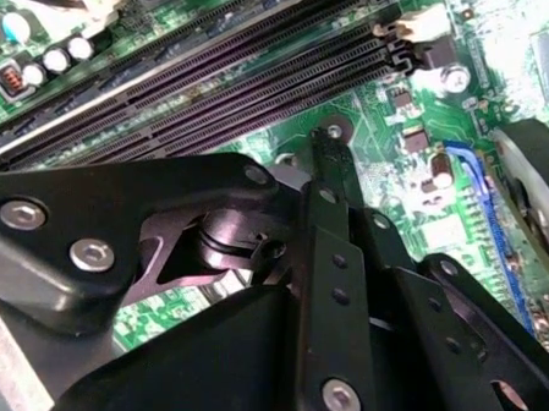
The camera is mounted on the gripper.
Operator: what is the distance from camera to point column 450, row 235 minus the distance to point column 265, row 75
[inches] Roughly is fine. Use a full sentence.
Robot: The depth offset of point column 450, row 235 relative to point column 265, row 75 is 1 inch.
Operator: Tell me the distance from the viewpoint to point column 25, row 235. [inches] Roughly is fine. Use a full sentence.
Robot: The camera sees point column 25, row 235 at a depth of 3 inches.
Operator: Estimate the distance from the camera to point column 92, row 9. [inches] Roughly is fine. Use a full sentence.
Robot: The distance from the camera to point column 92, row 9 is 5 inches.
